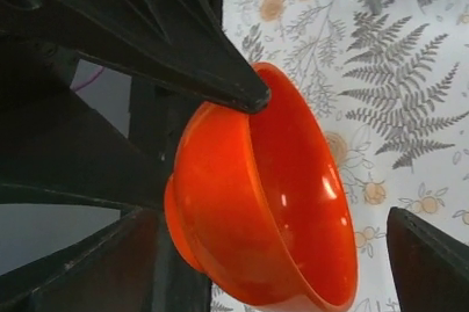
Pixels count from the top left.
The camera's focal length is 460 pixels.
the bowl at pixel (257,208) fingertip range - 0.7 centimetres.
